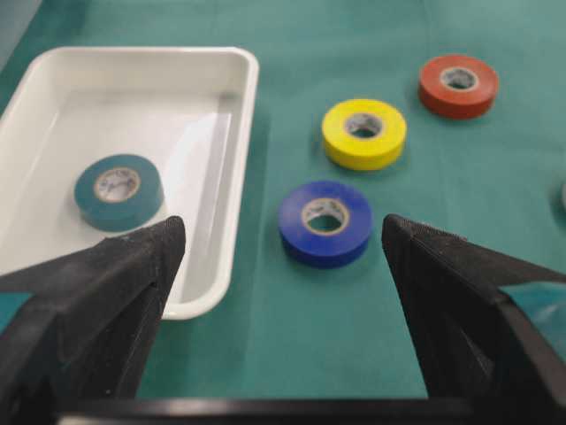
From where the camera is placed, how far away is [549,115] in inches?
20.96

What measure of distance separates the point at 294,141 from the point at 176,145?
0.111 m

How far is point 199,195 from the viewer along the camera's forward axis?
0.488 m

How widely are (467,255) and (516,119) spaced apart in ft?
1.507

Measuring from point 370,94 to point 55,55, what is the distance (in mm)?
316

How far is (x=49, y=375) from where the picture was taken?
8.9 cm

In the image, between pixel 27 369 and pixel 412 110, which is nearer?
pixel 27 369

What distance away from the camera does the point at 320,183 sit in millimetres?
468

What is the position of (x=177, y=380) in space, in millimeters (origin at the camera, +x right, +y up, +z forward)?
(-67, -118, 385)

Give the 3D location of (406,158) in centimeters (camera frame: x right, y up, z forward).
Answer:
(11.8, 4.5, 50.6)

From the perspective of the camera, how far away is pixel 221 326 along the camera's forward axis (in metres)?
0.409

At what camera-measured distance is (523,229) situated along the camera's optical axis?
45.2 cm

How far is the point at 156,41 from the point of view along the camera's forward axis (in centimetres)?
63.4

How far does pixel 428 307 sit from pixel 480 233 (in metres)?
0.339

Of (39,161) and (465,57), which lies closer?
(39,161)

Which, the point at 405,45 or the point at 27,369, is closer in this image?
the point at 27,369

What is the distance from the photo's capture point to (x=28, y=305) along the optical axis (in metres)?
0.094

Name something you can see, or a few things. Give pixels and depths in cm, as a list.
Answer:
- blue roll (324, 224): 46.0 cm
